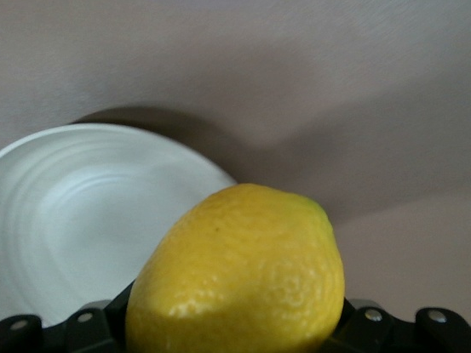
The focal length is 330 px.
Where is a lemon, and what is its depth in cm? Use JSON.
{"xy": [244, 276], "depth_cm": 9.3}
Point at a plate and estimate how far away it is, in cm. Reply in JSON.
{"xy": [81, 200], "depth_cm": 19.8}
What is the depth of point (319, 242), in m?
0.105
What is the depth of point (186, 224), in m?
0.111
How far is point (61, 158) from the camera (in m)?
0.184
